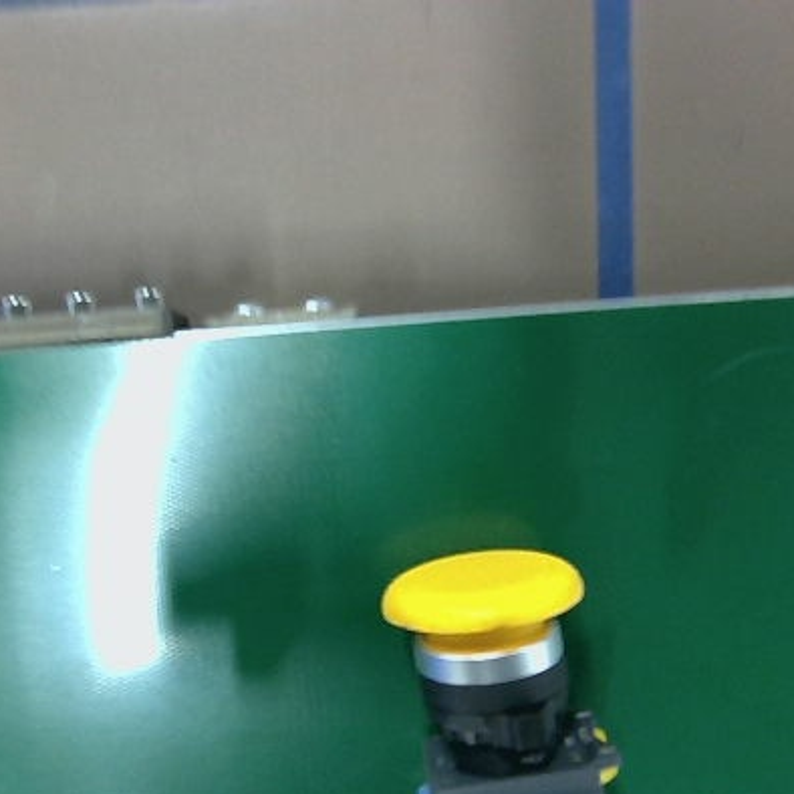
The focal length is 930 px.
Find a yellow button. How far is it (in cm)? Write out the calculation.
Pixel: (474, 593)
Edge pixels: (381, 604), (581, 579)
Span in the image = √((581 − 381)² + (604 − 579)²) = 202 px
Real span ≈ 4.4 cm
Depth = focal length × real span / span in the image = 930 × 4.4 / 202 = 20.3 cm
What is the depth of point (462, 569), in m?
0.208
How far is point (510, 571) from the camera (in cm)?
20.5
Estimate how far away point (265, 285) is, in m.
0.284
